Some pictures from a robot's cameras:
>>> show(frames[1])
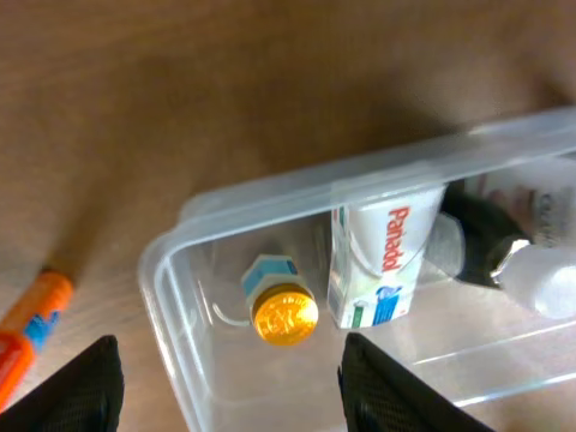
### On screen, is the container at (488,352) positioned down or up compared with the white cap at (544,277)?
down

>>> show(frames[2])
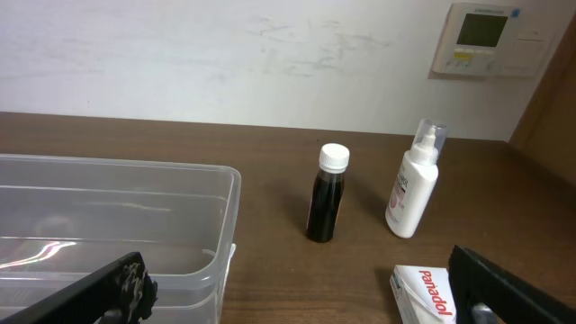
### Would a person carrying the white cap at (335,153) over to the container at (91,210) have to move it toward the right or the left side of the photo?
left

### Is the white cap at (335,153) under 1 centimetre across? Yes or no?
No

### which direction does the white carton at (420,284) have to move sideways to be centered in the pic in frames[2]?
left

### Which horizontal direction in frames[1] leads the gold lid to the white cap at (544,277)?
right

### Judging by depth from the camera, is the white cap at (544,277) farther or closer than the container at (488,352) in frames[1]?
closer

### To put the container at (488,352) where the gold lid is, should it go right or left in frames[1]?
left

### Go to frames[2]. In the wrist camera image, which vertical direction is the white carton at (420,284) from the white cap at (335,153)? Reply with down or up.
down

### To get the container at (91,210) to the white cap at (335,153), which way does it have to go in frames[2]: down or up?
up

